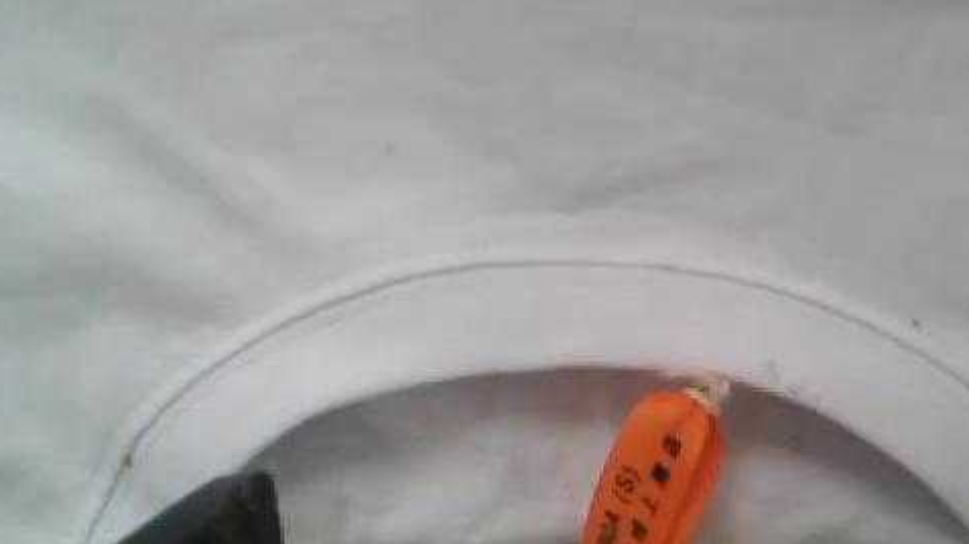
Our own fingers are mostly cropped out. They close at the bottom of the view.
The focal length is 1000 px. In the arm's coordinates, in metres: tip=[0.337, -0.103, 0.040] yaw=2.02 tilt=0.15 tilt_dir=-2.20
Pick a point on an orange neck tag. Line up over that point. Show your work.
Orange neck tag: at (653, 490)
Spot straight below the gripper: (660, 432)
Error right in the image ≈ -0.001 m
Error up in the image ≈ -0.009 m
Image right, in the arm's axes = (cos(yaw), sin(yaw)) = (cos(2.02), sin(2.02)) = (-0.434, 0.901)
Image up, in the arm's axes = (-sin(yaw), cos(yaw)) = (-0.901, -0.434)
Move = error right · image right + error up · image up = -0.001 · (-0.434, 0.901) + (-0.009) · (-0.901, -0.434) = (0.009, 0.003) m
Target = tip + move = (0.337, -0.103) + (0.009, 0.003) = (0.346, -0.100) m
Distance to move = √(0.009² + 0.003²) = 0.009 m
Already lined up (within 0.02 m)? 0.009 < 0.02, so yes
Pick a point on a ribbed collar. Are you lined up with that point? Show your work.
Ribbed collar: at (600, 309)
Spot straight below the gripper: (660, 432)
Error right in the image ≈ -0.011 m
Error up in the image ≈ 0.014 m
Image right, in the arm's axes = (cos(yaw), sin(yaw)) = (cos(2.02), sin(2.02)) = (-0.434, 0.901)
Image up, in the arm's axes = (-sin(yaw), cos(yaw)) = (-0.901, -0.434)
Move = error right · image right + error up · image up = -0.011 · (-0.434, 0.901) + 0.014 · (-0.901, -0.434) = (-0.008, -0.016) m
Target = tip + move = (0.337, -0.103) + (-0.008, -0.016) = (0.329, -0.119) m
Distance to move = √((-0.008)² + (-0.016)²) = 0.018 m
Lined up (within 0.02 m)? 0.018 < 0.02, so yes
